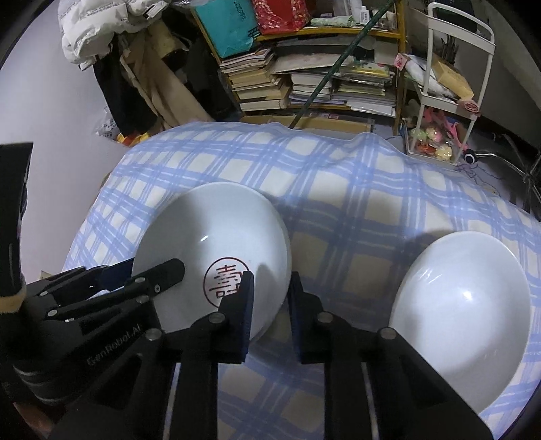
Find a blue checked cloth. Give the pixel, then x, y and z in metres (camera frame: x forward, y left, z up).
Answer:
[338, 190], at (0.163, -0.056, 0.028)

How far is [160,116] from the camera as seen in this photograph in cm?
77.3

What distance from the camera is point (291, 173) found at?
0.188 m

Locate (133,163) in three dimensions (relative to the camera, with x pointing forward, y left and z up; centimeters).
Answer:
(30.3, 24.4, 10.9)

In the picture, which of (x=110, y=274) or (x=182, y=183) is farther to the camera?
(x=182, y=183)

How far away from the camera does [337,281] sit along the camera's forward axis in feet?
0.443

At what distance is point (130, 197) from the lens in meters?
0.250

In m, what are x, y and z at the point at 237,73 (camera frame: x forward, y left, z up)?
(0.652, 0.124, 0.587)

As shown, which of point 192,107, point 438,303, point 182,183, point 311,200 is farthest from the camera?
point 192,107

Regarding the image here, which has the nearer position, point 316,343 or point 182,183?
point 316,343

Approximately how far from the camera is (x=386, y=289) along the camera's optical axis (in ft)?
0.398

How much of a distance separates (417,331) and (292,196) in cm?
14.3

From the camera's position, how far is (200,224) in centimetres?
15.9

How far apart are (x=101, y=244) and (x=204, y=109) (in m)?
0.842

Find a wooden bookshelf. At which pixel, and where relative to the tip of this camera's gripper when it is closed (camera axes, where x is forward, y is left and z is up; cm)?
[304,68], offset (44.9, -12.3, 58.9)

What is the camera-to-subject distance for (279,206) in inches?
6.74

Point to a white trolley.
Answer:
(446,104)

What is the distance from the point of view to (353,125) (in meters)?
0.709

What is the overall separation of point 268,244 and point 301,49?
78.5 cm

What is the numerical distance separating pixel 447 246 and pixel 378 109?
2.455 feet
